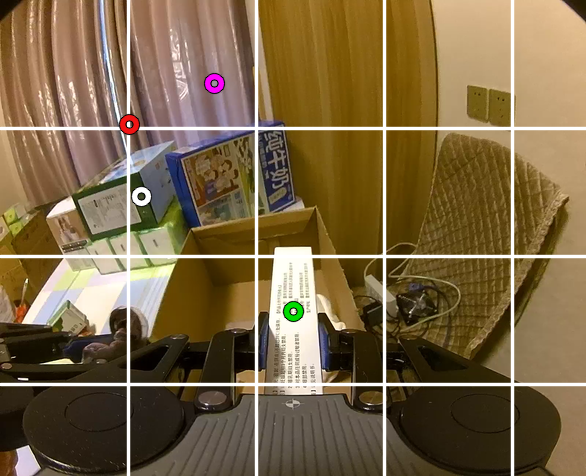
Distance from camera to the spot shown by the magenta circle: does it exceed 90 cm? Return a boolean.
True
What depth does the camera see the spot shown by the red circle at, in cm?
~121 cm
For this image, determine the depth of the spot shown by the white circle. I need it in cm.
~49 cm
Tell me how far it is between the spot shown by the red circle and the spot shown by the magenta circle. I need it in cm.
~53 cm
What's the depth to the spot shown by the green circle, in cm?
~13 cm
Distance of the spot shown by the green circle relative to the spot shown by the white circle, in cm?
~49 cm
